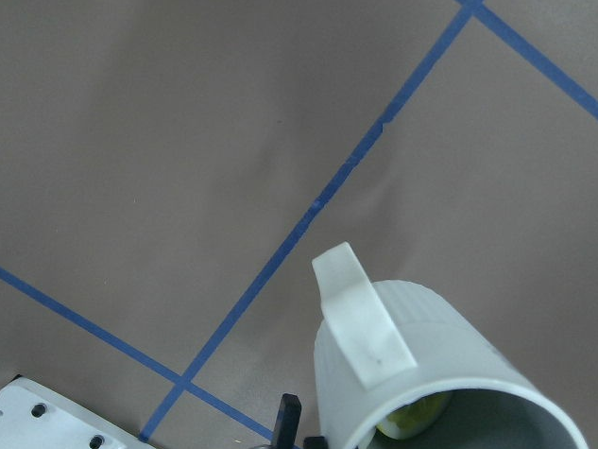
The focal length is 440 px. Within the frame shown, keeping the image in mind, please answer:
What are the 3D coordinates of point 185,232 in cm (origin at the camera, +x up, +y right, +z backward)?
(-0.6, -9.4, -36.5)

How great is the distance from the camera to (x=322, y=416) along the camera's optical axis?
0.161 meters

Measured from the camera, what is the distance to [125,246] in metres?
0.369

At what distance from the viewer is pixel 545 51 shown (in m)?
0.322

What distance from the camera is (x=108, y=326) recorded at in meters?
0.390

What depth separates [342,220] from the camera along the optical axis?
360 mm

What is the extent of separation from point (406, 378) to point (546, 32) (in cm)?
30.1

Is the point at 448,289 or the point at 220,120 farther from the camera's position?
the point at 448,289

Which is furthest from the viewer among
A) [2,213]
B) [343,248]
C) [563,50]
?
[2,213]

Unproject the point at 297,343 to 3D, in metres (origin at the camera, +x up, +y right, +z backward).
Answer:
(-0.106, -0.002, -0.391)

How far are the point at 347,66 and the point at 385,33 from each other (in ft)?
0.117

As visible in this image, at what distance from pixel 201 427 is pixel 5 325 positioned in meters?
0.201

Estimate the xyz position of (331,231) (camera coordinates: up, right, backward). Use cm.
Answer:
(-0.5, 2.7, -36.2)

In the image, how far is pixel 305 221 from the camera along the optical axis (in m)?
0.361

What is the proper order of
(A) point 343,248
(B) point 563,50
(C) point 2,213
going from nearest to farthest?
1. (A) point 343,248
2. (B) point 563,50
3. (C) point 2,213

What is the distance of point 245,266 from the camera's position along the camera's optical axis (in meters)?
0.372

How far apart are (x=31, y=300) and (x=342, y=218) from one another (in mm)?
280

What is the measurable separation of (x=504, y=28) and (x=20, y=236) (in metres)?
0.416

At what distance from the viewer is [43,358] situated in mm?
400

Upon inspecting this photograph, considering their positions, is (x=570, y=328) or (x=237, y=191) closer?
(x=237, y=191)

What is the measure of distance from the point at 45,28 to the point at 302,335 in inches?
12.40

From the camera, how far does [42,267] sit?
1.234 ft
